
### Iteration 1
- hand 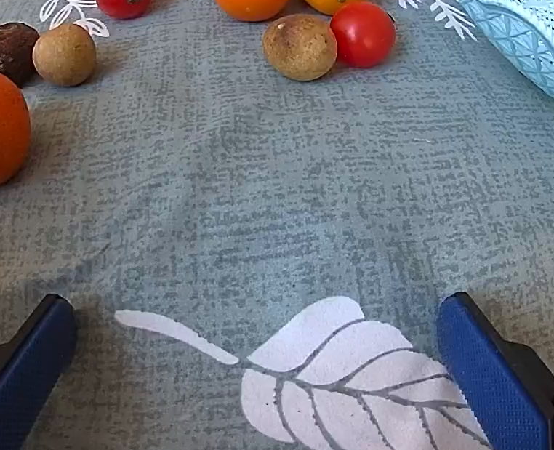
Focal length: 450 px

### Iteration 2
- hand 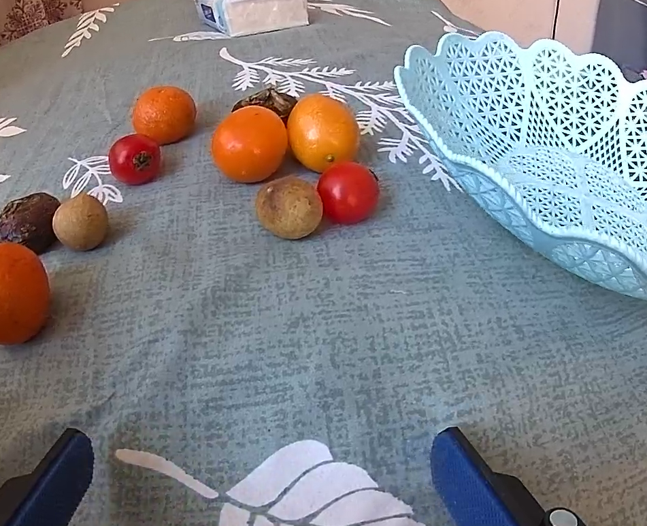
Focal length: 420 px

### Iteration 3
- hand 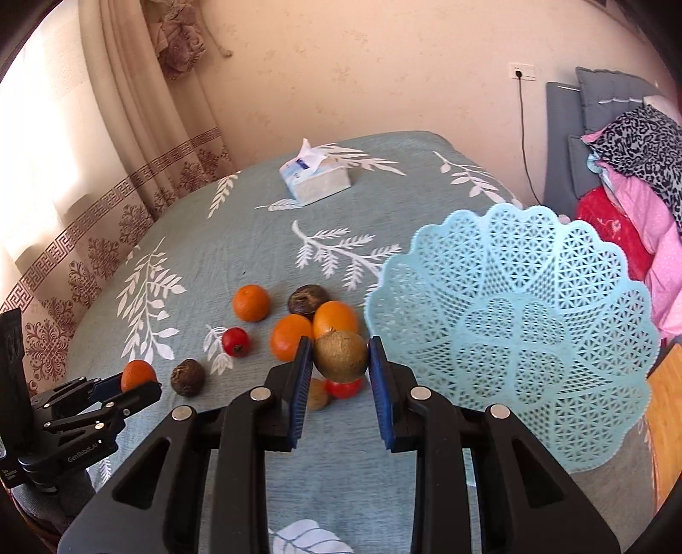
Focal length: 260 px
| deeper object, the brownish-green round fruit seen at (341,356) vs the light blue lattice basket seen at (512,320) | The light blue lattice basket |
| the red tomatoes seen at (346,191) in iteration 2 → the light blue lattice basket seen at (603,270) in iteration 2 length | 4.1 inches |
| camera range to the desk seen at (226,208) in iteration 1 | 5.1 inches |
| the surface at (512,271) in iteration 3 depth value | 7.8 inches |
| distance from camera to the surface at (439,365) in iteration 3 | 6.9 inches |
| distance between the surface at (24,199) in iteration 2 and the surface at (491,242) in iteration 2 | 8.8 inches |
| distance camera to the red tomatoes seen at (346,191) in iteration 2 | 6.8 inches |
